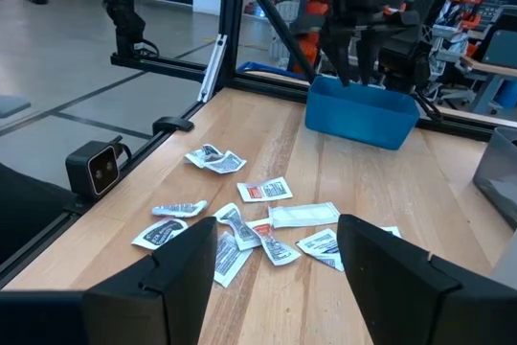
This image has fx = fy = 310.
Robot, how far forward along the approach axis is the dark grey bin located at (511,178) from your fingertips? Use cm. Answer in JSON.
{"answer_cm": 27.0}
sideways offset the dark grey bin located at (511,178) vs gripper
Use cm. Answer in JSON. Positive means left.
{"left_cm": -32.4}
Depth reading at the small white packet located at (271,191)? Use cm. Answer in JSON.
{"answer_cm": 38.3}
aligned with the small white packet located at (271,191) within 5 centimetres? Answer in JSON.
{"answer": false}
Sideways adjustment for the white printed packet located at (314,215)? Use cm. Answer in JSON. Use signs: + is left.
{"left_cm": -6.5}
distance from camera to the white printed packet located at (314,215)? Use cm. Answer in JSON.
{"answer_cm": 35.7}
